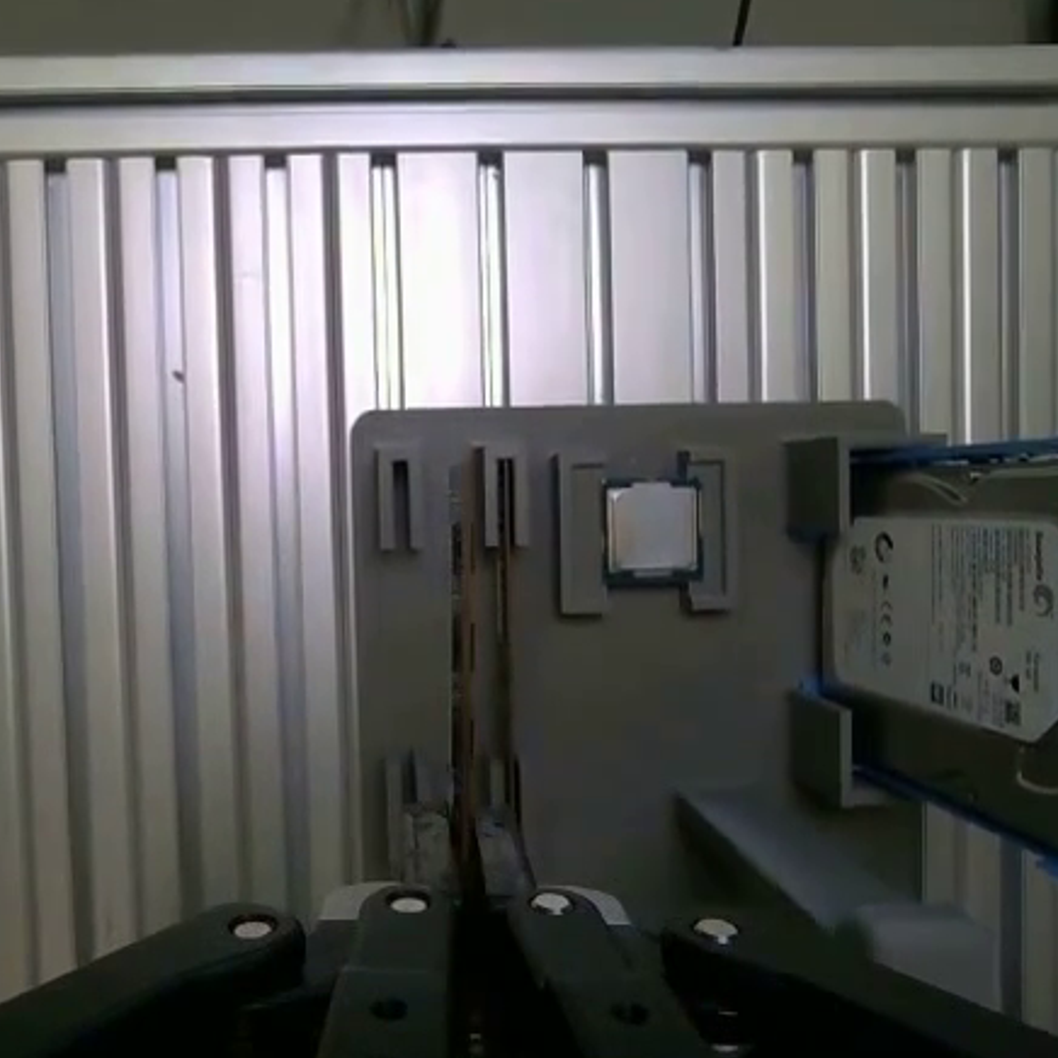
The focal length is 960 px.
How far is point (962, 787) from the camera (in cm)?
27.4
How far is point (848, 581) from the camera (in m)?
0.328
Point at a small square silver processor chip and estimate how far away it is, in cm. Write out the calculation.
Position in the image: (649, 515)
Endpoints: (653, 481), (653, 578)
Size in the image = 578 - 481 = 97 px
Physical size ≈ 3.4 cm
Depth = focal length * physical size / size in the image = 960 * 3.4 / 97 = 33.6 cm
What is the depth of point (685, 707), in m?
0.351
